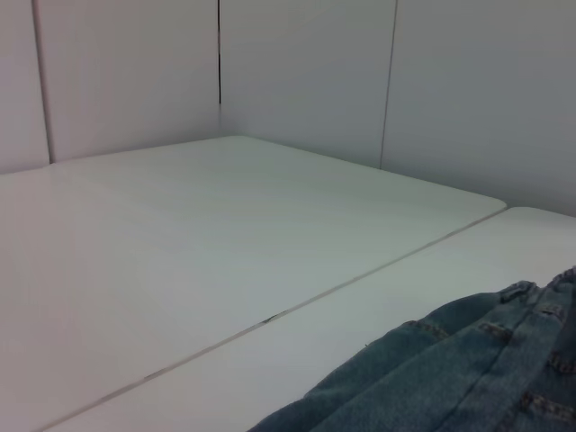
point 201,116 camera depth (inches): 42.9
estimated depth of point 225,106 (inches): 44.5
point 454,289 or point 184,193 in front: point 454,289
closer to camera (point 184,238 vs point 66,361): point 66,361
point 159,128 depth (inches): 40.1
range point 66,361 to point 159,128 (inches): 27.2
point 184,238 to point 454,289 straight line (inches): 11.2
